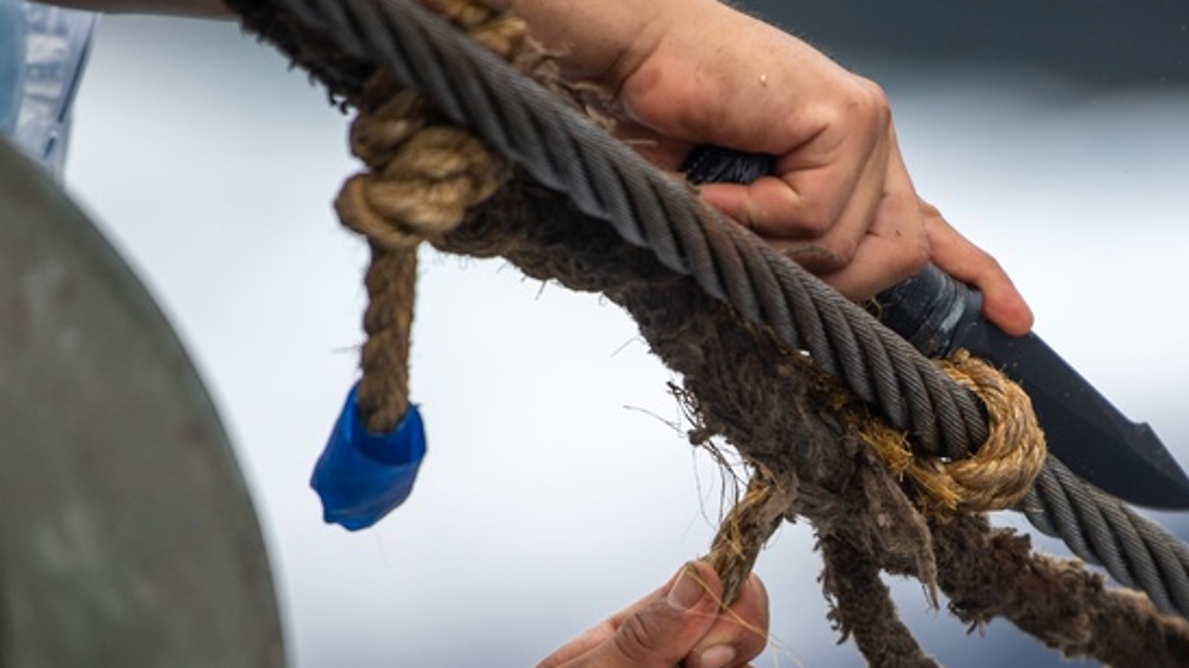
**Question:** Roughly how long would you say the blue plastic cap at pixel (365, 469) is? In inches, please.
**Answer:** 2

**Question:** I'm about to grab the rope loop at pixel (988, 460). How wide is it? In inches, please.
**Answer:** 2

